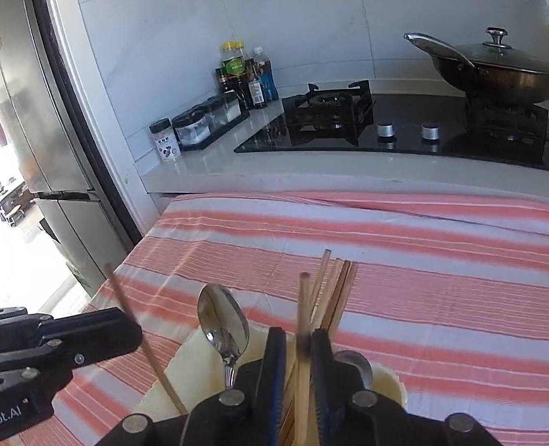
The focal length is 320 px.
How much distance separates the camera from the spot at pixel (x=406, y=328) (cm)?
30.4 cm.
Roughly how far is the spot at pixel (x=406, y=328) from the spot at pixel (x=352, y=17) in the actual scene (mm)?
902 mm.
